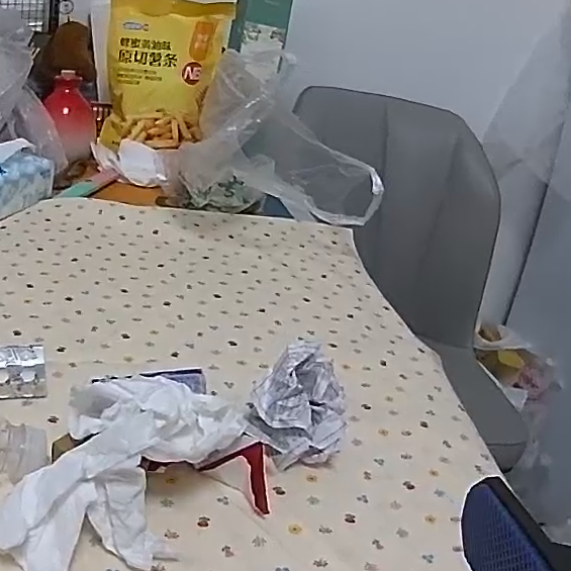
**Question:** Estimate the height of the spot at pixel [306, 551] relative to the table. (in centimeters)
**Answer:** Around 0.0 centimetres.

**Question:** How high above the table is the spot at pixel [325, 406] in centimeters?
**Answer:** Around 3.5 centimetres.

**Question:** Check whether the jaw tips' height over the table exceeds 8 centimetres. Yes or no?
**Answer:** Yes.

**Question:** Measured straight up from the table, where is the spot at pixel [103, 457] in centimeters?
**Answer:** Around 5.0 centimetres.

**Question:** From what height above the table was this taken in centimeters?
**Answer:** Around 25.8 centimetres.

